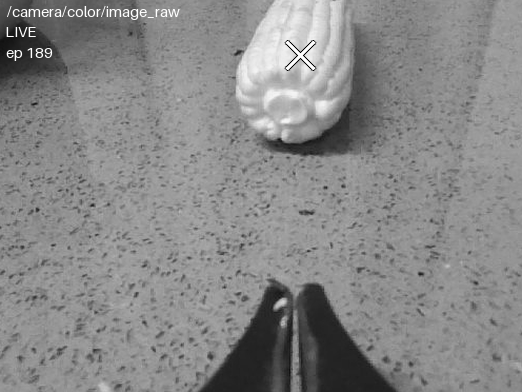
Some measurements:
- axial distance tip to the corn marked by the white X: 12 centimeters
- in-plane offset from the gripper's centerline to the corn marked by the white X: right by 0 centimeters and up by 4 centimeters
